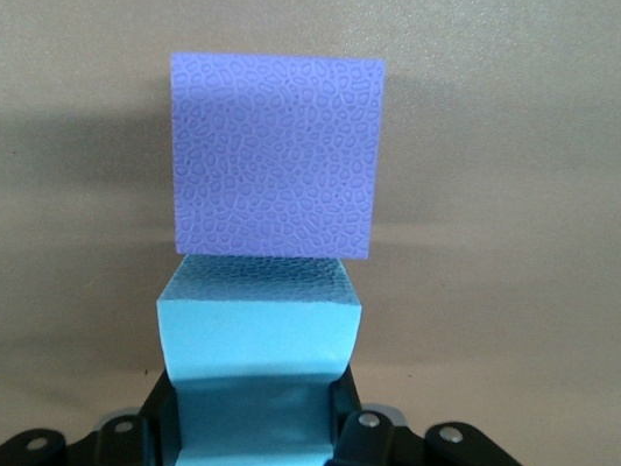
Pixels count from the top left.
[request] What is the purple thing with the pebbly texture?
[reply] A foam-like block
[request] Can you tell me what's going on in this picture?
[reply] A black gripper holds a light blue block next to a textured purple block, above a plain beige-grey surface.
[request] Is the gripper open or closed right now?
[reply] Closed on something
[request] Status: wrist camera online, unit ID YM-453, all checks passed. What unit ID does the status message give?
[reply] YM-453
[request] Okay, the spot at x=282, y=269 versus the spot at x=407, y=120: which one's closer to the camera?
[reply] The spot at x=282, y=269.
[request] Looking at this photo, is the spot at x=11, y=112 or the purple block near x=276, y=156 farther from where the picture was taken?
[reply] The spot at x=11, y=112.
